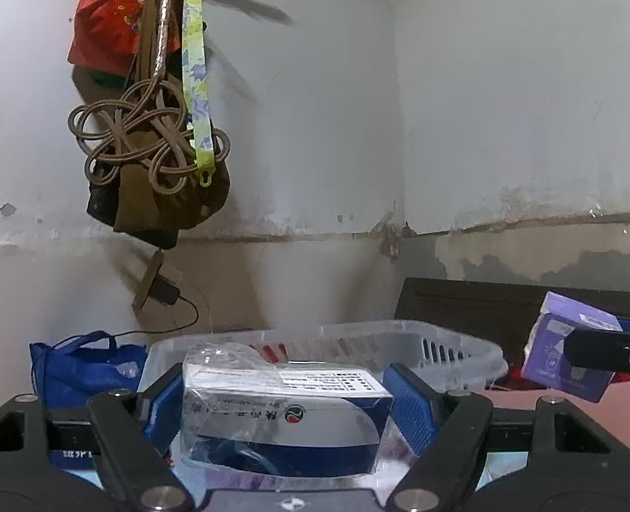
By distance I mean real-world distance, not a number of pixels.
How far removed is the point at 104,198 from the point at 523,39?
119.9 centimetres

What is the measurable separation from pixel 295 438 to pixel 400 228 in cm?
135.9

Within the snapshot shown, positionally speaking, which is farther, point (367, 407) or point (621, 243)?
point (621, 243)

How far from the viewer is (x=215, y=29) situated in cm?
102.5

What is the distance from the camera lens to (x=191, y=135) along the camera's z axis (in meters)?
0.722

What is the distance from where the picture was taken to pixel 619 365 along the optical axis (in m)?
0.147

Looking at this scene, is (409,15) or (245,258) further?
(409,15)

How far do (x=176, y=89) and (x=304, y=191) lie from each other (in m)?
0.543

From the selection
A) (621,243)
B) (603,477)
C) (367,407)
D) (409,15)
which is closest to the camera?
(603,477)

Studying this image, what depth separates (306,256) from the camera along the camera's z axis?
1.199 metres

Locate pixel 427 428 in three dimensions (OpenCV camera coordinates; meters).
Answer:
(0.031, 0.046, 0.106)

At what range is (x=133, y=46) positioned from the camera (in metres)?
0.720

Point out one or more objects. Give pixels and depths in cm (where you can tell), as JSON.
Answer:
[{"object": "clear plastic basket", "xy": [449, 352]}, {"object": "blue bag", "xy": [76, 369], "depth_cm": 70.9}]

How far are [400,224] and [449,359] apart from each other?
1.082 meters

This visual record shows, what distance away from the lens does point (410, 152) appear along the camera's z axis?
1428mm

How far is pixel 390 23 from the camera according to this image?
1446 millimetres

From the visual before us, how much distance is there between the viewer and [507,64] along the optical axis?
43.89 inches

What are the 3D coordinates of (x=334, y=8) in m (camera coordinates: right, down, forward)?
(0.079, -0.841, 1.287)
